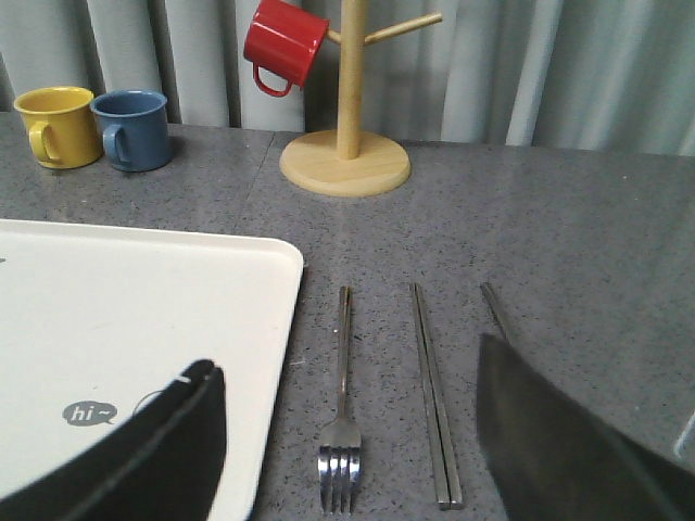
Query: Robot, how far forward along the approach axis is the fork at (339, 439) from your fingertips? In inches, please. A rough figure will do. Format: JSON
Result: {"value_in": 6}
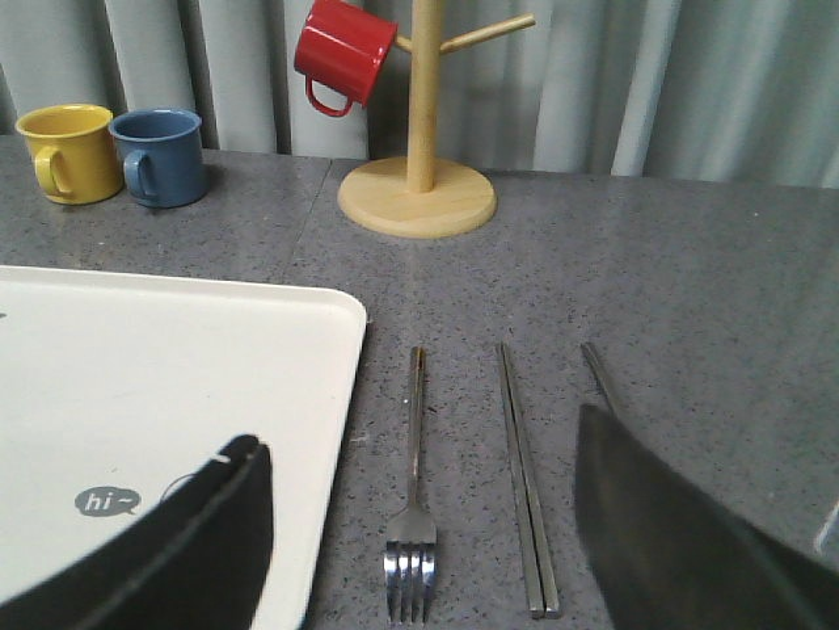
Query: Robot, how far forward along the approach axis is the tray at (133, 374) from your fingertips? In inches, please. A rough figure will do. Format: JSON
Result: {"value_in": 10}
